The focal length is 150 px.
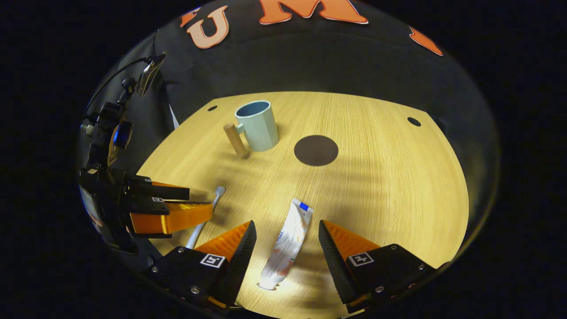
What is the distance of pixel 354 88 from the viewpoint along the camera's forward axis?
0.407 metres

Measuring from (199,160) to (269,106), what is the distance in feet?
0.871

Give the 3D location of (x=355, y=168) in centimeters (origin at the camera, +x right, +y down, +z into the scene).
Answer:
(13.9, 1.1, 25.5)

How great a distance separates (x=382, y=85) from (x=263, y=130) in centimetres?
46.0

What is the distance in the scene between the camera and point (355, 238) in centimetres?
9.3

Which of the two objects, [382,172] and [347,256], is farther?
[382,172]

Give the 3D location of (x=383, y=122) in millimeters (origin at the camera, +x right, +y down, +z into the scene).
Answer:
(285, -134, 321)

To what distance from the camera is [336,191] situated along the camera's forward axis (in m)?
0.234

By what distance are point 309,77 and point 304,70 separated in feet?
0.126

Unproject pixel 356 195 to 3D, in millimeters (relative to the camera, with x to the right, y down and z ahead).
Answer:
(126, 63, 220)

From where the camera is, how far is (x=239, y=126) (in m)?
0.274

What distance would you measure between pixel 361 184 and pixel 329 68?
44.1cm

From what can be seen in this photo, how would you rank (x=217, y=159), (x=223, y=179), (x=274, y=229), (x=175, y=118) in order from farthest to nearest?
(x=175, y=118)
(x=217, y=159)
(x=223, y=179)
(x=274, y=229)

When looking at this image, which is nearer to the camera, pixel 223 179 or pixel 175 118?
pixel 223 179

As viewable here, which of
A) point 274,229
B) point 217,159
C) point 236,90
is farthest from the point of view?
point 236,90

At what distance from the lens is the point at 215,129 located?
1.475 ft

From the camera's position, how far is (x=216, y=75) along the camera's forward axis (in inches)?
20.19

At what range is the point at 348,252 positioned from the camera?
0.074 meters

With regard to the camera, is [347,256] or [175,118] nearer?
[347,256]

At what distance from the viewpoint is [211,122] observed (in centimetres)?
49.0

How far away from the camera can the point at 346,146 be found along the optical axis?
0.966ft

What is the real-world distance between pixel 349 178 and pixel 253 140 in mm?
222

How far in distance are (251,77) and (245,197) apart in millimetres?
560
